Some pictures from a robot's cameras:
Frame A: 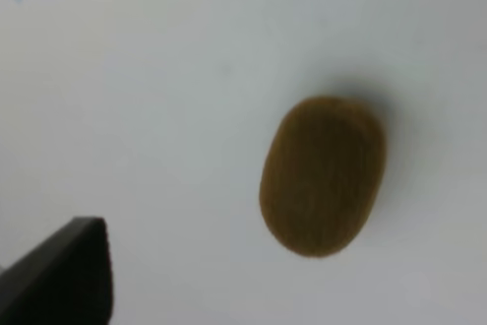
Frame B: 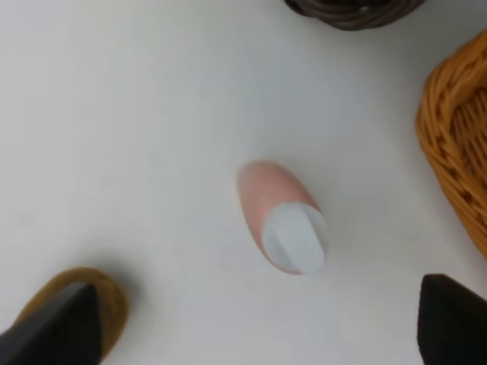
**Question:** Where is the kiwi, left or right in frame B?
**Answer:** Left

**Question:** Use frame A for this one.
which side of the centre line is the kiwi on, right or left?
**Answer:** Right

